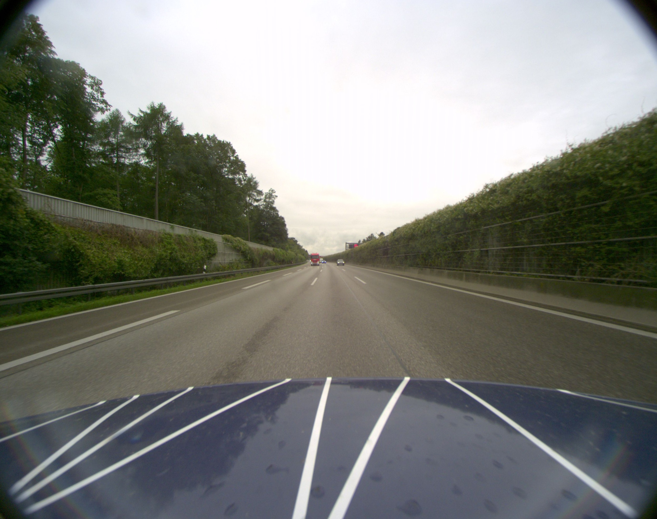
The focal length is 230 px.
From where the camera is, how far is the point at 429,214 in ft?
58.0

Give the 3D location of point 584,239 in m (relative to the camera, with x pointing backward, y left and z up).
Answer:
(-6.59, -7.26, 0.64)

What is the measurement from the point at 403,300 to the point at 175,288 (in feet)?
48.8

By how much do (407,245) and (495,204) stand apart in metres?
11.7

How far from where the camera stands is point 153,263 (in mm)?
13167

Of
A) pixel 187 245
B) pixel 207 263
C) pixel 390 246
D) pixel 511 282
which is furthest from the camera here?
pixel 390 246

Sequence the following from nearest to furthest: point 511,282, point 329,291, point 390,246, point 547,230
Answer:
point 547,230
point 511,282
point 329,291
point 390,246

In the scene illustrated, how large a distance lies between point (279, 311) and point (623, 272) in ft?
30.9

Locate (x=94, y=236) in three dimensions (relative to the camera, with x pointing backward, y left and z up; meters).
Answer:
(-10.56, 10.76, 1.18)

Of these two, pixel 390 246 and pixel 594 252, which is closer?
pixel 594 252

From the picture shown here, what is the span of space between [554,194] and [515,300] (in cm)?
364

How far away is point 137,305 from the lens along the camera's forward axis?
946cm

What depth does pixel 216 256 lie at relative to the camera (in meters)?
23.1

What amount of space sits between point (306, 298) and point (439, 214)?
10.6 metres

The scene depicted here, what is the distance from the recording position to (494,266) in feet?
33.6

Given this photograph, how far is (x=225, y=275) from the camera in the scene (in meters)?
20.4

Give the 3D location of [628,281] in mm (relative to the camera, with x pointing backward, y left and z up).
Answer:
(-5546, -7193, -456)

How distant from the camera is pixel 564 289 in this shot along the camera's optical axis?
6.40 meters

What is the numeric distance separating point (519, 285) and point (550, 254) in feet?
4.50

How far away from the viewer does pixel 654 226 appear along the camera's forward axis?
5.06 m

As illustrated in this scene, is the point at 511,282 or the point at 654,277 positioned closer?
the point at 654,277

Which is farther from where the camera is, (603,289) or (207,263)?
(207,263)

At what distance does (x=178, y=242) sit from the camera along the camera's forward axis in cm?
1635
